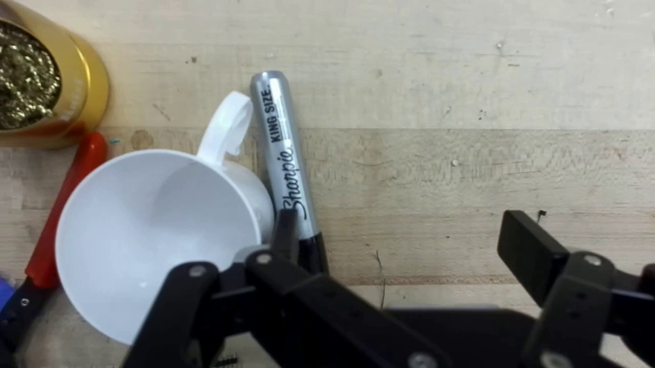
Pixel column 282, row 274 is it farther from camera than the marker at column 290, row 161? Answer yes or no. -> No
